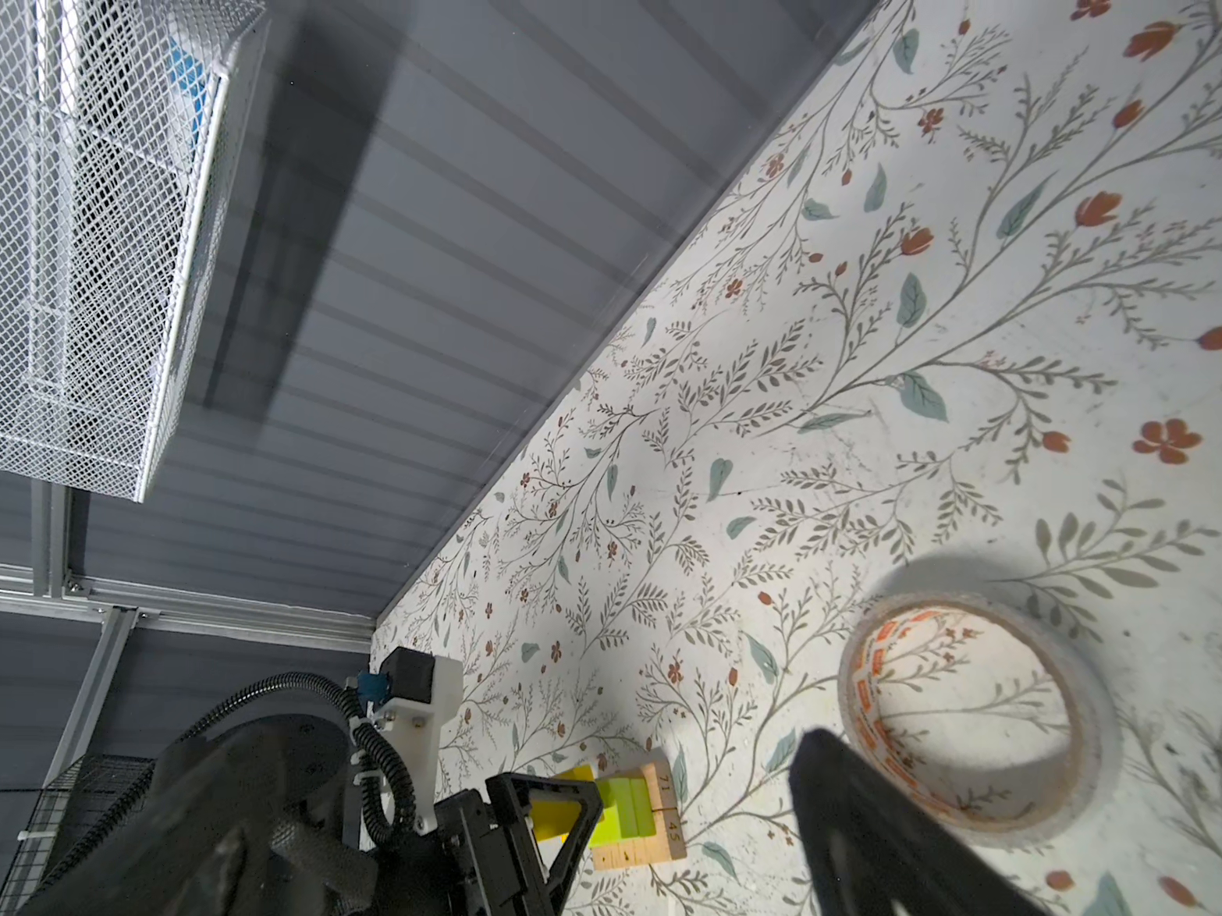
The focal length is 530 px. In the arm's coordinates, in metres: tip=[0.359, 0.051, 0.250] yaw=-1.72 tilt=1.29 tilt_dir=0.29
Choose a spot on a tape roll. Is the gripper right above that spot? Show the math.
Tape roll: at (977, 710)
Spot straight below the gripper: (1028, 791)
Error right in the picture ≈ -0.006 m
Error up in the picture ≈ 0.028 m
Picture right, in the arm's axes = (cos(yaw), sin(yaw)) = (cos(-1.72), sin(-1.72)) = (-0.149, -0.989)
Picture up, in the arm's axes = (-sin(yaw), cos(yaw)) = (0.989, -0.149)
Move = error right × picture right + error up × picture up = -0.006 × (-0.149, -0.989) + 0.028 × (0.989, -0.149) = (0.029, 0.002) m
Goal = tip + move = (0.359, 0.051) + (0.029, 0.002) = (0.388, 0.053) m
Distance to move = √(0.029² + 0.002²) = 0.029 m
Lined up (within 0.02 m)? 0.029 ≥ 0.02, so no
